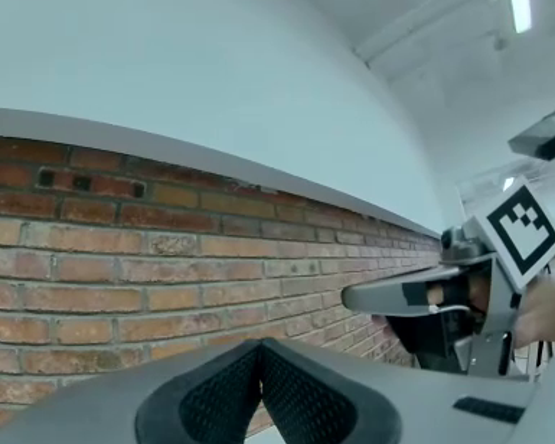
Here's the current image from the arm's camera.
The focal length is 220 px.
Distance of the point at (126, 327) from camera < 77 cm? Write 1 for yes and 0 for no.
1
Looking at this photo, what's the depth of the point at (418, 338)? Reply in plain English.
Relative to the camera, the point at (418, 338) sits at a depth of 19.0 cm.
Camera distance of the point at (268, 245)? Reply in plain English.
The camera is separated from the point at (268, 245) by 61.5 cm.
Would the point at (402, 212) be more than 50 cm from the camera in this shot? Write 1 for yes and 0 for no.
1
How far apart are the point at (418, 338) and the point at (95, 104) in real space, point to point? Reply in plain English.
Measured point to point, the point at (418, 338) and the point at (95, 104) are 54.8 cm apart.
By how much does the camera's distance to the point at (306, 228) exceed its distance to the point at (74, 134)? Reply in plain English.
The range offset of the point at (306, 228) beyond the point at (74, 134) is 46.0 cm.
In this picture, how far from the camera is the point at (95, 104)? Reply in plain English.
The distance from the camera to the point at (95, 104) is 26.6 cm.
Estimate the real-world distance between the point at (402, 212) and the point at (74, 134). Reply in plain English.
Measured point to point, the point at (402, 212) and the point at (74, 134) are 132.0 cm apart.
